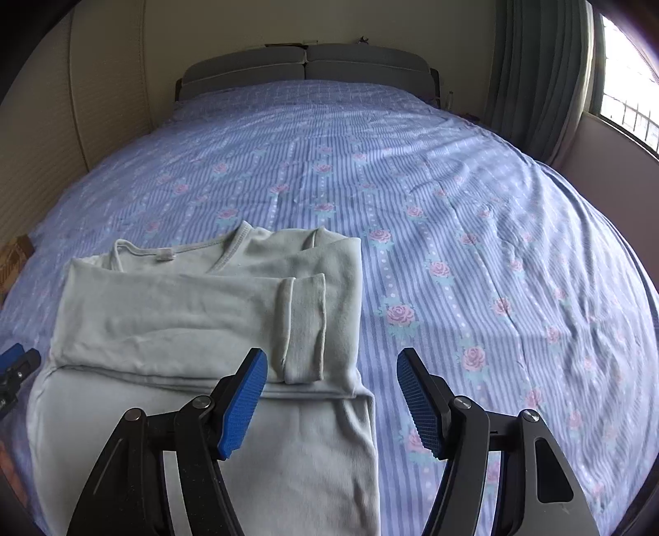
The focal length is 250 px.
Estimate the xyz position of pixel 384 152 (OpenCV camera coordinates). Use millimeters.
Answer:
(87, -219, 380)

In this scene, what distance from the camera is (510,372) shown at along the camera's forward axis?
155 millimetres

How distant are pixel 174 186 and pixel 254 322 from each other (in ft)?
0.925

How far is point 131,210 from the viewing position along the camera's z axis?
0.272 m

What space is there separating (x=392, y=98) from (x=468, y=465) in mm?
1422

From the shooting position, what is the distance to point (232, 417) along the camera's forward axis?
71 mm

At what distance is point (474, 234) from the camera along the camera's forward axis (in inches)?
9.99

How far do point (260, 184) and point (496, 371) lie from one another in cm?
31.8

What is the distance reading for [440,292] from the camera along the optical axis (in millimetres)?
201

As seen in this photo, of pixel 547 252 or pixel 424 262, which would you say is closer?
pixel 424 262

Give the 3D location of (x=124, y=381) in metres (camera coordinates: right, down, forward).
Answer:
(-0.164, 0.077, 0.138)

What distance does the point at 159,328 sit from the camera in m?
0.163

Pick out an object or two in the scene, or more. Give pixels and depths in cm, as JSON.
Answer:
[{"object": "folded cuff", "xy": [302, 326], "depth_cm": 16.5}, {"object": "grey headboard", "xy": [304, 66], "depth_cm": 122.2}]

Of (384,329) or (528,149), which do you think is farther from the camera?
(528,149)

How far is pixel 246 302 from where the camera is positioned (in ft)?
0.599

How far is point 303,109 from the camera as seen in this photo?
0.670 m

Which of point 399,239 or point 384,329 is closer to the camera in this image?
point 384,329

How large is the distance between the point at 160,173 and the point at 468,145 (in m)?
0.693
